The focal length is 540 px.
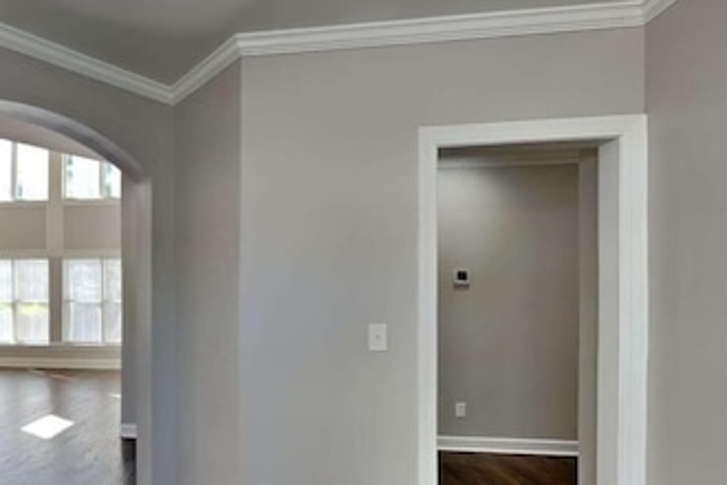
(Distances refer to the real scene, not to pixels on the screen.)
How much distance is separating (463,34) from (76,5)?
5.72 ft

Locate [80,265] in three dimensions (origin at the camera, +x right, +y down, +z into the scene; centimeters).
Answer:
(-534, 41, 912)

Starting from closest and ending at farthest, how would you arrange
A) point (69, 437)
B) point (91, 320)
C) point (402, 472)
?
point (402, 472) < point (69, 437) < point (91, 320)

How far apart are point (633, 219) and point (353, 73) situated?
55.0 inches

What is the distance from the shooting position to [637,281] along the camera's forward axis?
107 inches

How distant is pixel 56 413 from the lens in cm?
531

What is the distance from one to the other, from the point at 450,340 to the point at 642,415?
2.44m

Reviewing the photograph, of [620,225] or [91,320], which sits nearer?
[620,225]

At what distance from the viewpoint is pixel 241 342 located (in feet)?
8.31

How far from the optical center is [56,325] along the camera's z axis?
8812 millimetres

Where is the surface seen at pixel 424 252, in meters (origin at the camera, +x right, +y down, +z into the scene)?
(0.24, 0.06, 2.64)

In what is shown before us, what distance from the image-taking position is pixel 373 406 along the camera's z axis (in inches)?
101

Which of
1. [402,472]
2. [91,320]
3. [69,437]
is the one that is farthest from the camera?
[91,320]

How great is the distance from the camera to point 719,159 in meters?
2.42

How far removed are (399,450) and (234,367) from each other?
2.87 ft

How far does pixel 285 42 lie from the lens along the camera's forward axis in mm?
2659

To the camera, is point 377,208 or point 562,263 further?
point 562,263

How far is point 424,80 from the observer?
2735 millimetres

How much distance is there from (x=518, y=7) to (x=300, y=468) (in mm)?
2295

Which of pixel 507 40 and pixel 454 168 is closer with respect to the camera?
pixel 507 40

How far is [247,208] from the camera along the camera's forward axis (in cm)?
260

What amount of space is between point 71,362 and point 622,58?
9.21m

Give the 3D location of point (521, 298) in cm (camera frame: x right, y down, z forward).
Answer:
(127, 53, 515)
